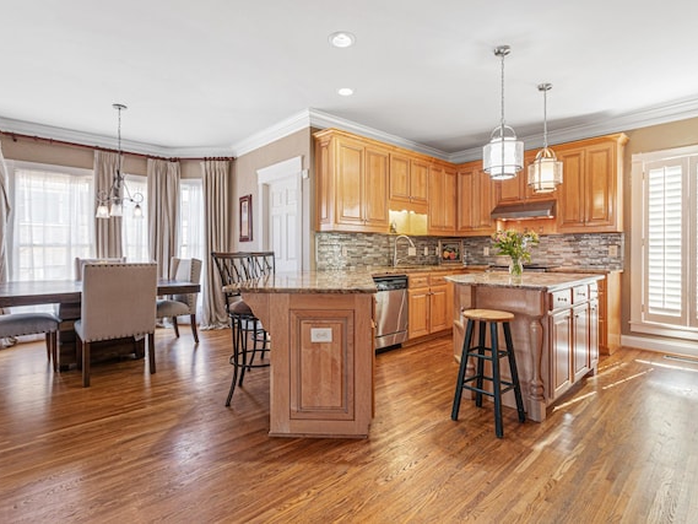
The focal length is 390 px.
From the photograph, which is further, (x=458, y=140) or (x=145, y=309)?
(x=458, y=140)

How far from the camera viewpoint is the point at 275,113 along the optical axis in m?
4.36

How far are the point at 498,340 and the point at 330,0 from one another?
2466mm

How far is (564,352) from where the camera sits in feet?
9.21

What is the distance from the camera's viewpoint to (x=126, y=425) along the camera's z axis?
249cm

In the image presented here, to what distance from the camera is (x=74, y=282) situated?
13.6ft

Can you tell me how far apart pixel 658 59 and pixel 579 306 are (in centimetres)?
211

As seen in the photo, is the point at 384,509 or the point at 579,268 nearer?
the point at 384,509

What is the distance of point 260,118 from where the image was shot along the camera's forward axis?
452 centimetres

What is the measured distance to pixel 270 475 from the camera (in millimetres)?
1937

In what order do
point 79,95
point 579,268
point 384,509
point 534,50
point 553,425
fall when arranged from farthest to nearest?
point 579,268
point 79,95
point 534,50
point 553,425
point 384,509

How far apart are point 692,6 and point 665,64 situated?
2.97 feet

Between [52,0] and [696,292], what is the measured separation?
602cm

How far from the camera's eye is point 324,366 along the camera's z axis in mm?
2275

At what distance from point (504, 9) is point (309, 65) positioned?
1.51 meters

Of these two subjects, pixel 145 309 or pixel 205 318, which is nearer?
pixel 145 309

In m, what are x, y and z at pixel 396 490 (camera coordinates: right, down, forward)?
(0.22, 1.07, 1.82)

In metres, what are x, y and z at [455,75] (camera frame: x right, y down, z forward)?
(0.94, -1.64, 3.42)

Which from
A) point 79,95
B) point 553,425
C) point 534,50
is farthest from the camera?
point 79,95

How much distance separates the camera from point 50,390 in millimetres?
3097

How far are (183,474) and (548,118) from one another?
4.88m

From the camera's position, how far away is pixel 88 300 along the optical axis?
3.17 metres

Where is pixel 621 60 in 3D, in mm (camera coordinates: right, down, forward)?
(2211, -1634, 3172)
